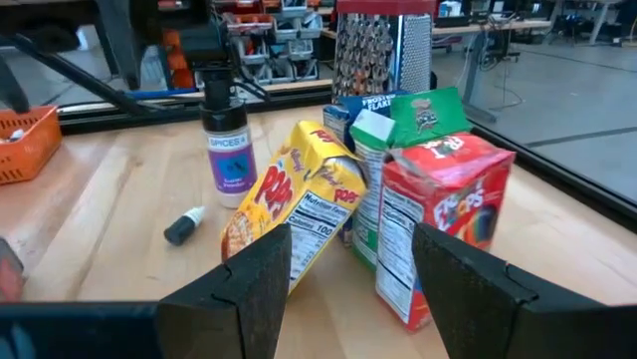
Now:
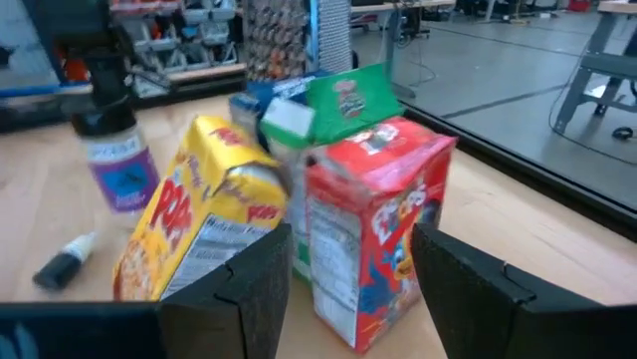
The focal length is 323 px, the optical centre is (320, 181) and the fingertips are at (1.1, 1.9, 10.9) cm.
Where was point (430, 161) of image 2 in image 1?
[489, 169]
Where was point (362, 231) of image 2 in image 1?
[424, 218]
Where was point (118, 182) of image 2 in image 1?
[228, 168]
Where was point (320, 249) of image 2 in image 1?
[387, 233]
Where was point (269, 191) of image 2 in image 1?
[353, 180]
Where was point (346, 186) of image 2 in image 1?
[415, 180]
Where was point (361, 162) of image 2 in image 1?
[429, 163]
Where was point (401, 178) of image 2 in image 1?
[461, 178]
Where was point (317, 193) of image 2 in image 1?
[390, 185]
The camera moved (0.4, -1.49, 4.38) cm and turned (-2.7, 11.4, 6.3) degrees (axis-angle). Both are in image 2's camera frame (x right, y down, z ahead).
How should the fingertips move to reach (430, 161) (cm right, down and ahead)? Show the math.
Match in image 1: (489, 169)
Lens distortion: small
With the camera's turn undone = (489, 169) rotated by (2.7, -11.4, -6.3) degrees = (412, 141)
Shift in y = 141 - 161 = -20 px
Pixels from centre = 141 - 181 = -40 px
Depth = (focal length * move down - pixels from centre * move ahead) / shift = (323 * (-1.49) - (-40) * 4.38) / (-20) = (-481.27 - (-175.2)) / (-20) = -306.07 / (-20) = 15.3 cm
Right of the camera = (x - centre x) * depth / focal length = (430 - 320) * 15.3 / 323 = 5.2 cm
Down from the camera = (y - centre y) * depth / focal length = (161 - 181) * 15.3 / 323 = -0.9 cm
From the fingertips = (right, down, depth) - fingertips = (5.2, -0.9, 15.3) - (1.1, 1.9, 10.9) = (4.1, -2.8, 4.4) cm
Between the fingers? no
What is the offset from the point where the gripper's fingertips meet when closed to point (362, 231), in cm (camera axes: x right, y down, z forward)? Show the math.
Match in image 1: (424, 218)
Lens distortion: small
With the camera's turn undone = (424, 218) rotated by (2.7, -11.4, -6.3) degrees = (359, 194)
Shift in y = 194 - 231 = -37 px
Pixels from centre = 194 - 181 = 13 px
Depth = (focal length * move down - pixels from centre * move ahead) / shift = (323 * (-1.49) - 13 * 4.38) / (-37) = (-481.27 - 56.94) / (-37) = -538.21 / (-37) = 14.5 cm
Right of the camera = (x - centre x) * depth / focal length = (362 - 320) * 14.5 / 323 = 1.9 cm
Down from the camera = (y - centre y) * depth / focal length = (231 - 181) * 14.5 / 323 = 2.2 cm
From the fingertips = (right, down, depth) - fingertips = (1.9, 2.2, 14.5) - (1.1, 1.9, 10.9) = (0.8, 0.3, 3.6) cm
Between the fingers? no
